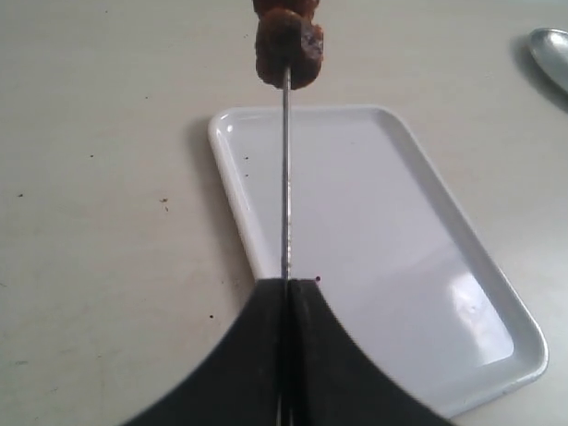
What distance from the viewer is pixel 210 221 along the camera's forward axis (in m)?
0.310

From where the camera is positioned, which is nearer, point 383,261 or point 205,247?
point 205,247

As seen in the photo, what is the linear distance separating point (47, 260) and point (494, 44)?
1.903 ft

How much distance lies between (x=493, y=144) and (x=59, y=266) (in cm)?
40.4

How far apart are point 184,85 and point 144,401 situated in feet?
0.812

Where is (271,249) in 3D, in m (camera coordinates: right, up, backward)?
(-0.009, -0.024, -0.310)

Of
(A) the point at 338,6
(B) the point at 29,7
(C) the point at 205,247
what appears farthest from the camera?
(A) the point at 338,6

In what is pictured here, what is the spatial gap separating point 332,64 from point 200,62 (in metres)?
0.139

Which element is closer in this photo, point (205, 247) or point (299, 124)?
point (205, 247)

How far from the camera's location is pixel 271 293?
106mm

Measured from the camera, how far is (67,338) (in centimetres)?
24.4

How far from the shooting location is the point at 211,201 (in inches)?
12.58

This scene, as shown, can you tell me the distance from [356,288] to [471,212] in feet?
0.480

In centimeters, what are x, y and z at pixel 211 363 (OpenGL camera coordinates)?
(-1.2, -2.5, -7.8)

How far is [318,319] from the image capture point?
9.4cm

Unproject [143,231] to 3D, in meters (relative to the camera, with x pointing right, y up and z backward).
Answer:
(-0.089, -0.012, -0.292)

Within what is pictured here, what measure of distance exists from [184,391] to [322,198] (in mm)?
286

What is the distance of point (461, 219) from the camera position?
0.372m

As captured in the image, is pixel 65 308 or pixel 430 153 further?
pixel 430 153

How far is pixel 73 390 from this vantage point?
23.1 cm

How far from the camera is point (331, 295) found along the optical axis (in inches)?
11.93

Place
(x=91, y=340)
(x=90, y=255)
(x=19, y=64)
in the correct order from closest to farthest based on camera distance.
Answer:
(x=91, y=340) → (x=90, y=255) → (x=19, y=64)

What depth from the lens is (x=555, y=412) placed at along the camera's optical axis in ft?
0.997
